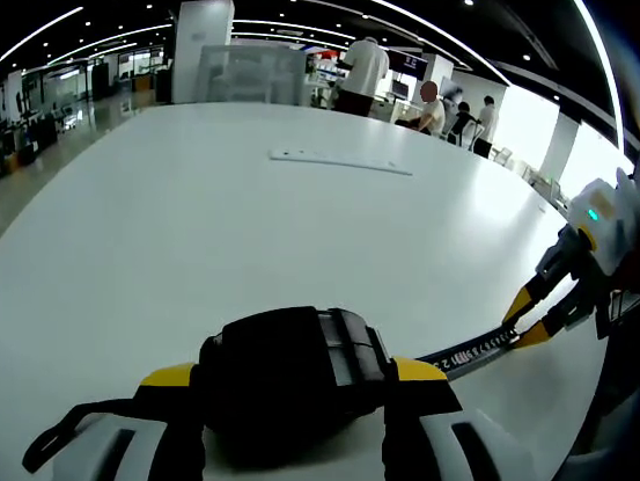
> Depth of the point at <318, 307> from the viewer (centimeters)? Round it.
around 18cm
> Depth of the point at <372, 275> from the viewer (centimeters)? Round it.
around 22cm
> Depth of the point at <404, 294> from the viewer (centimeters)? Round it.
around 21cm
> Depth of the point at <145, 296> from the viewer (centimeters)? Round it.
around 15cm
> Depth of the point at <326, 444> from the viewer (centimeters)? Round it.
around 11cm
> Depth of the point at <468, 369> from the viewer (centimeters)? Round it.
around 16cm
